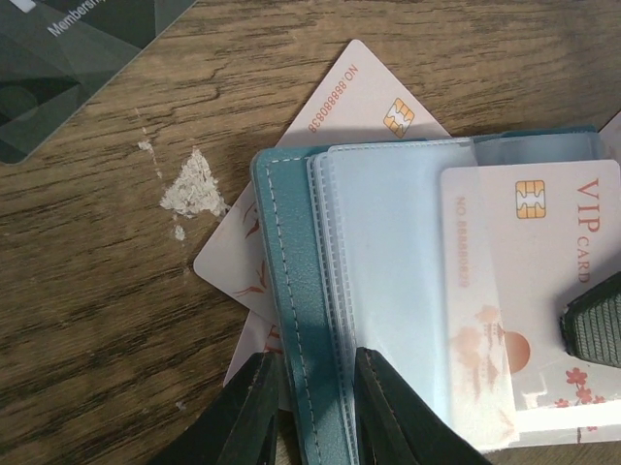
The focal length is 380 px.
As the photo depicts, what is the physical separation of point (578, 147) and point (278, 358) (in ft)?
0.449

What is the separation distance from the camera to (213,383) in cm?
9.4

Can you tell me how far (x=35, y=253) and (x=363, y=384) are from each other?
74 mm

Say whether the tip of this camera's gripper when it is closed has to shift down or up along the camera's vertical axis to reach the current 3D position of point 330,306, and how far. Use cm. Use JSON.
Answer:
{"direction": "up", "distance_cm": 1.7}

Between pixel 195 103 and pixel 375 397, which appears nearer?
pixel 375 397

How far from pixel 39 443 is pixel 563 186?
0.500 feet

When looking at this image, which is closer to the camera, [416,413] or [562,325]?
[416,413]

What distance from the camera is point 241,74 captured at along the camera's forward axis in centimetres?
10.1

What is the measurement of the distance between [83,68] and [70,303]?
0.173 ft

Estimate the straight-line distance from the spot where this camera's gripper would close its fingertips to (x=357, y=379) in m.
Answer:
0.013

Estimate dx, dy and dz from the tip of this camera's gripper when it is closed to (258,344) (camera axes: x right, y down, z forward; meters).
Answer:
(-0.015, -0.006, 0.004)

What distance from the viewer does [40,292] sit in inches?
3.11

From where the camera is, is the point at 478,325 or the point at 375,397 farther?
the point at 478,325

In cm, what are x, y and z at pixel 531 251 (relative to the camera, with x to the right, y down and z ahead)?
(6.7, 0.5, 11.6)

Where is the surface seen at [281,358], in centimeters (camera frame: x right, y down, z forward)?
(-0.9, 3.3, 10.1)

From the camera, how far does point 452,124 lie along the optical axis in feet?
0.440

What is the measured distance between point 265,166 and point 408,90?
0.063 m

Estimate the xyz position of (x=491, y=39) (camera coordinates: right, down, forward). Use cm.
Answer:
(6.9, -7.7, 14.6)

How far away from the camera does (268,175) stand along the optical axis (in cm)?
9.1

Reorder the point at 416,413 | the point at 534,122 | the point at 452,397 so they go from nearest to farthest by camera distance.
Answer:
the point at 416,413, the point at 452,397, the point at 534,122

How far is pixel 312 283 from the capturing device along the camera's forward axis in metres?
0.093

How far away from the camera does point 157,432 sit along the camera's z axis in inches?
3.44

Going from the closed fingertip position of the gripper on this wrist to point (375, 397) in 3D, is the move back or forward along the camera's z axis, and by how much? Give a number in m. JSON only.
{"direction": "back", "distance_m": 0.024}

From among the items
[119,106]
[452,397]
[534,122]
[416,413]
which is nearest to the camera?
[416,413]

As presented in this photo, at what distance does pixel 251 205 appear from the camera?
99 millimetres

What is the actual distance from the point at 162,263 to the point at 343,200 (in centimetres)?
4.6

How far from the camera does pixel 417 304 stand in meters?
0.106
